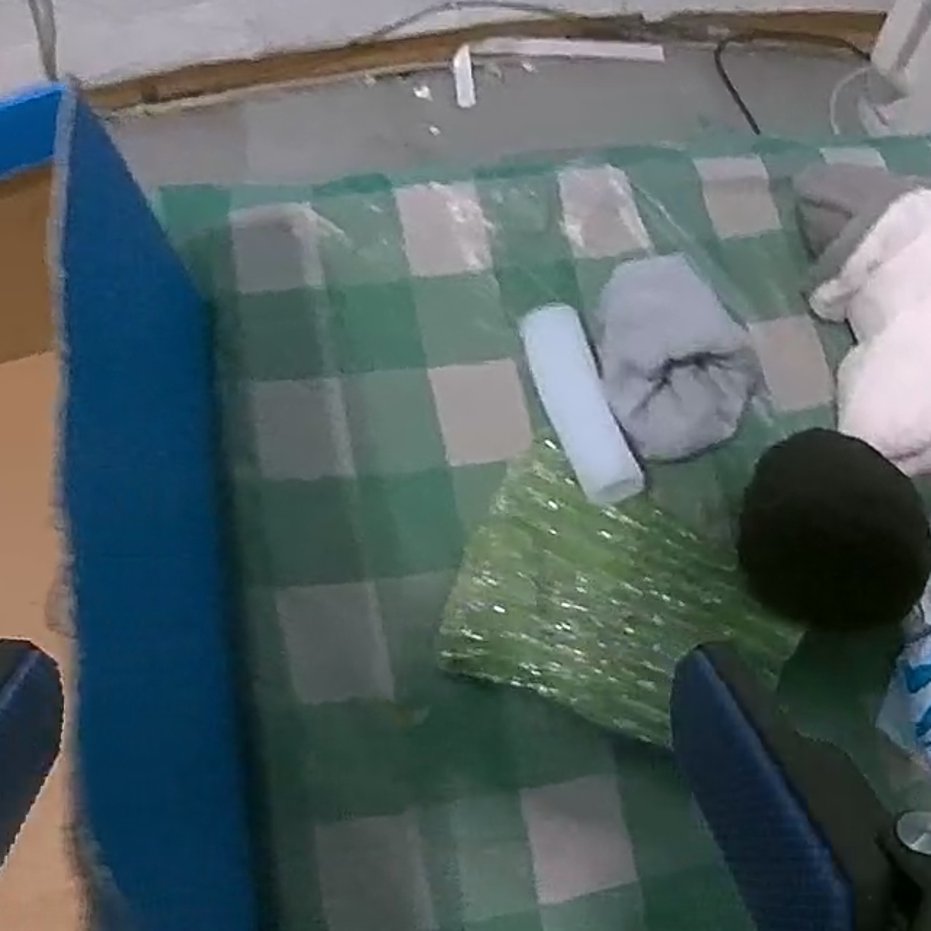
1. From this vantage point, how far off is the grey cloth at (x=676, y=361) (cm)?
I'd estimate 25.8 cm.
2. What's the span of the grey cloth at (x=676, y=361) along its longest direction (cm)?
Probably 6.5 cm.
